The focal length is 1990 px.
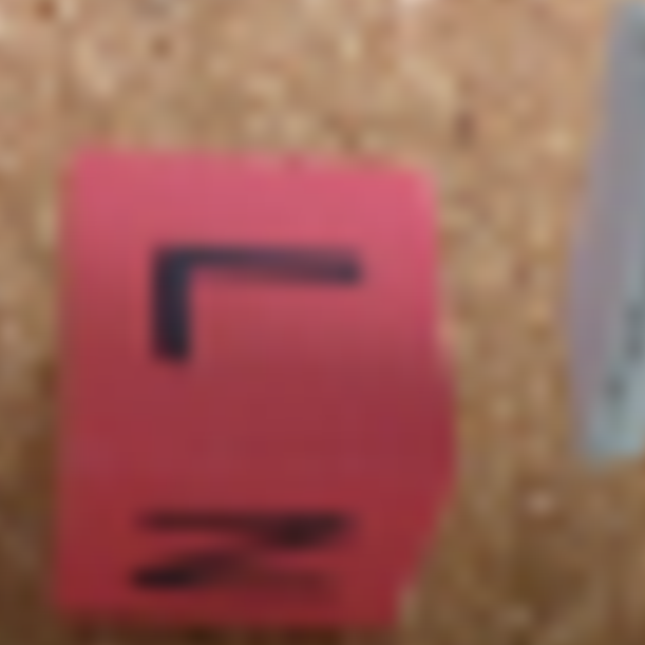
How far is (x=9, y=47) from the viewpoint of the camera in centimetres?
23.7

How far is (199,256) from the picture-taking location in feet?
0.597

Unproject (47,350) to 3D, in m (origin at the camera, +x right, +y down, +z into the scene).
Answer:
(-0.030, 0.003, 0.214)

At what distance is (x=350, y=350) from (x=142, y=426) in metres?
0.020

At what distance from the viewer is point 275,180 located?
0.188 metres

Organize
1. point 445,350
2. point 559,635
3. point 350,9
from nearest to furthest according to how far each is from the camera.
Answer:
point 445,350, point 559,635, point 350,9

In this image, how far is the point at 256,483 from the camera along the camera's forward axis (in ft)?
0.583

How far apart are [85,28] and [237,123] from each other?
0.022m

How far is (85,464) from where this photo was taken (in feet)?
0.571

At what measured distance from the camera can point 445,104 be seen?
24.3 centimetres

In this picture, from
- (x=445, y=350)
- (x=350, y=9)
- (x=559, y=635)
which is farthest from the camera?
(x=350, y=9)

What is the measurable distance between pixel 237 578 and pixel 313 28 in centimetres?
8.3

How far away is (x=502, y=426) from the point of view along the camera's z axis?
220mm

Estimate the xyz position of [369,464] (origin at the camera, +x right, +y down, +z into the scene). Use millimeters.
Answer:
(4, 13, 177)

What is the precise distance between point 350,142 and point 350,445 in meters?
0.070

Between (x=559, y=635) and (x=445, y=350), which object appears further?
(x=559, y=635)

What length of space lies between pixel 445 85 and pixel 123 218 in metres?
0.073

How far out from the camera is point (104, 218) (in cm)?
18.3

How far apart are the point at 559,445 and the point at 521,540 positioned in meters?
0.013

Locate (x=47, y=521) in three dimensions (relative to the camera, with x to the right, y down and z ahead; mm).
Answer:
(-27, 20, 197)

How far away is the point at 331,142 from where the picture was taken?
9.34 inches

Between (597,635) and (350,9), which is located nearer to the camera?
(597,635)
